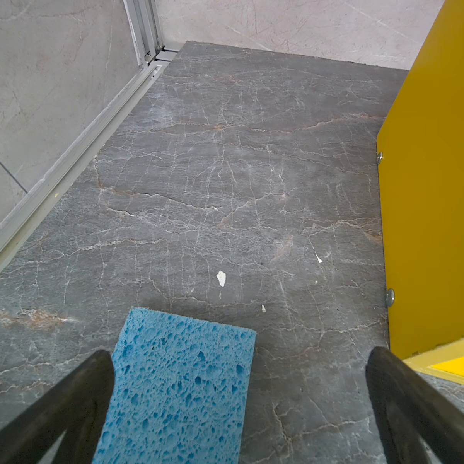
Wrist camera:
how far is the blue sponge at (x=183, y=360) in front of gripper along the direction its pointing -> Along where the gripper points, the separation between its tips and the blue sponge at (x=183, y=360) is 1.2 in.
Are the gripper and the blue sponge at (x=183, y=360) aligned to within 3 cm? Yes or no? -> no
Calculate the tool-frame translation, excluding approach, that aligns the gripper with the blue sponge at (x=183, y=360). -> The alignment correction needed for the blue sponge at (x=183, y=360) in the tool frame is 1.2 in left and 1.4 in down.
